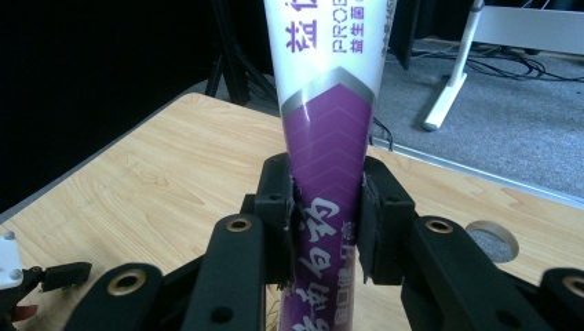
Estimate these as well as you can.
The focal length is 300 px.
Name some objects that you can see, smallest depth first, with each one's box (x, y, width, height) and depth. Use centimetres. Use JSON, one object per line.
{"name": "white metal stand", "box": [423, 0, 161, 131], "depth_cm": 122.6}
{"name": "black tripod", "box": [205, 0, 73, 105], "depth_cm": 142.3}

